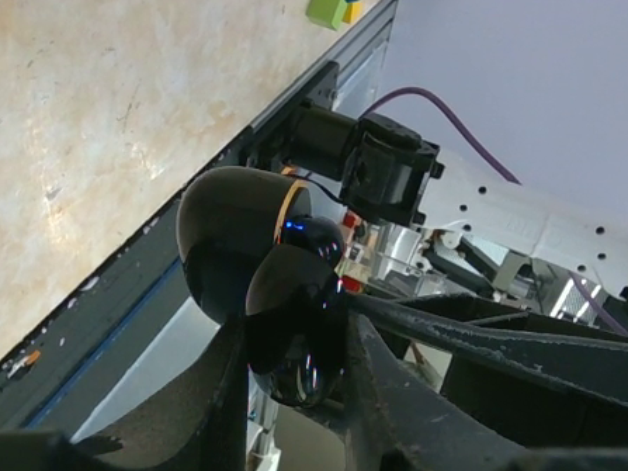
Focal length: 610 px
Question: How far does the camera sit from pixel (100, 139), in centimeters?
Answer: Approximately 33.0cm.

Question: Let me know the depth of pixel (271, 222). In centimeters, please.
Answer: Close to 13.6cm.

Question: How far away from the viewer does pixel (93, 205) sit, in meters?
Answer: That's 0.348m.

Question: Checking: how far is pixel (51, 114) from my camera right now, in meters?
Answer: Estimated at 0.285m.

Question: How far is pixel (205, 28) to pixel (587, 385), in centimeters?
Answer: They're about 31.7cm apart.

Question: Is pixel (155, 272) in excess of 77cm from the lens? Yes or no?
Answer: no

